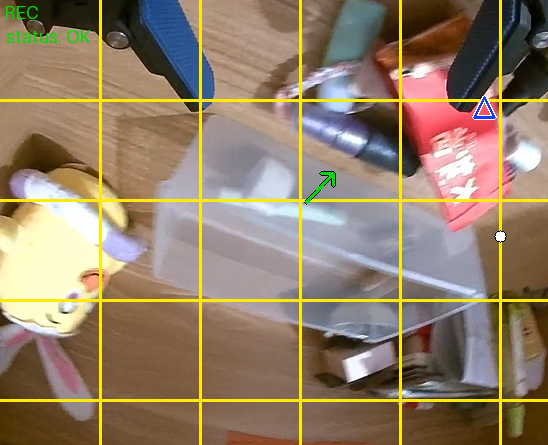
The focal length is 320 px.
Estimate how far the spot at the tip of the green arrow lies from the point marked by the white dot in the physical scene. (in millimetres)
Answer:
~199mm
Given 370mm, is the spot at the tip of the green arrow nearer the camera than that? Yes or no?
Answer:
Yes
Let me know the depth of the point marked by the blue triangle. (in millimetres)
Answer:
~138mm
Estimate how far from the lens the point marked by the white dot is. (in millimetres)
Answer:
~275mm
